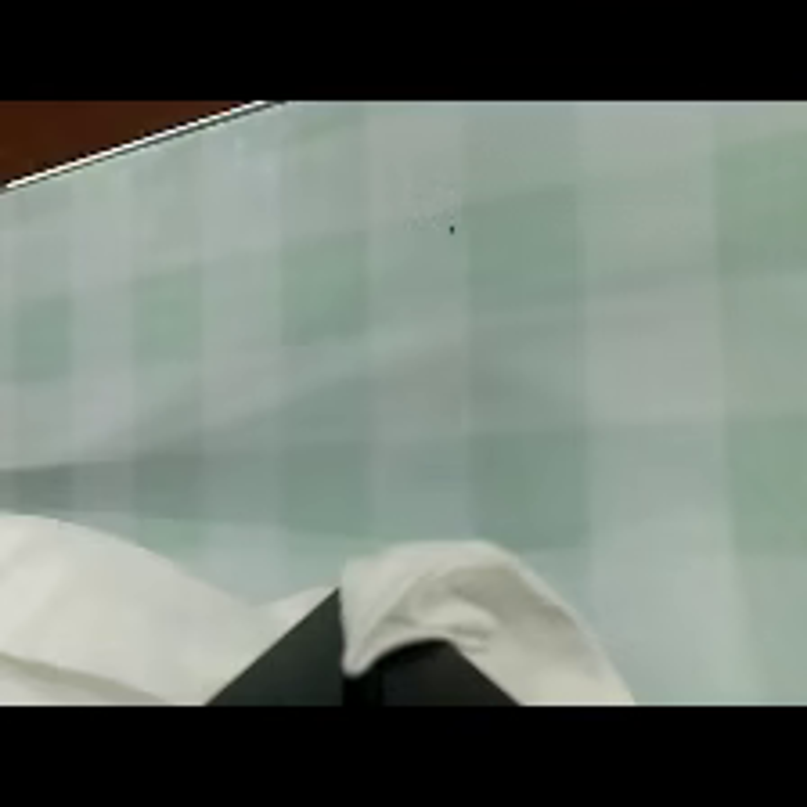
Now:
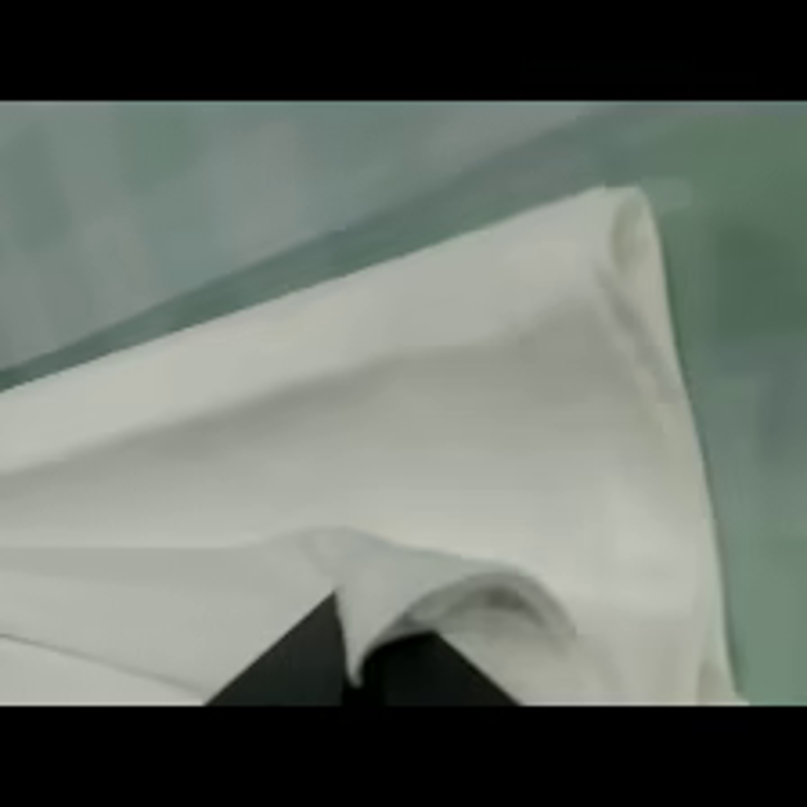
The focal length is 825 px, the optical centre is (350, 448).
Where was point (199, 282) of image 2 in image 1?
hidden
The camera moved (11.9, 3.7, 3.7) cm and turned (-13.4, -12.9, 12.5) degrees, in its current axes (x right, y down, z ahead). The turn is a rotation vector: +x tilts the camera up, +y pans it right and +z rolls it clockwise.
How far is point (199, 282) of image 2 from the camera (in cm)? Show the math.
In image 1: hidden, so can't triangulate
Estimated depth ≈ 27.4 cm
